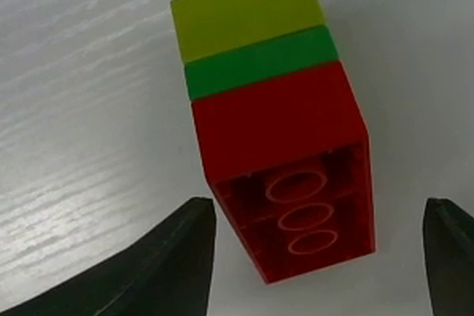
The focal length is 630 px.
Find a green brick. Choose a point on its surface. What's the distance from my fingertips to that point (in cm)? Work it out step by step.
Where the fingertips would meet: pixel (316, 221), depth ≈ 14.9 cm
Green brick: pixel (218, 73), depth ≈ 12.6 cm
Forward = object depth − fingertip depth = 12.6 − 14.9 = -2.3 cm
Right of the fingertips ≈ -1.9 cm
Down from the fingertips ≈ -3.3 cm
Straight-line distance = √(forward² + right² + down²) = √((-2.3)² + (-1.9)² + (-3.3)²) = 4.4 cm
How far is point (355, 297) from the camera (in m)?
0.188
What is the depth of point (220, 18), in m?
0.135
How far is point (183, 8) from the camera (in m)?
0.137
